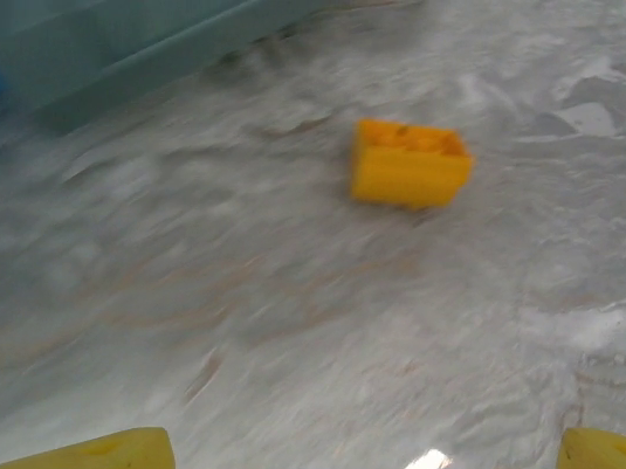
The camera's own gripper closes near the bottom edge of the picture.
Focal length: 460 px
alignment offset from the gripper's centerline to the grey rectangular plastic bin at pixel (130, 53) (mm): 82 left; 75 up
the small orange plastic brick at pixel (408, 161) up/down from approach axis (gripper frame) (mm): 35 up
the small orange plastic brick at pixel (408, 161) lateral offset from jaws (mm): 18 right
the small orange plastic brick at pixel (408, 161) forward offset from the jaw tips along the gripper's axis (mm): 123
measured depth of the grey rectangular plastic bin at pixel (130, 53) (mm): 159
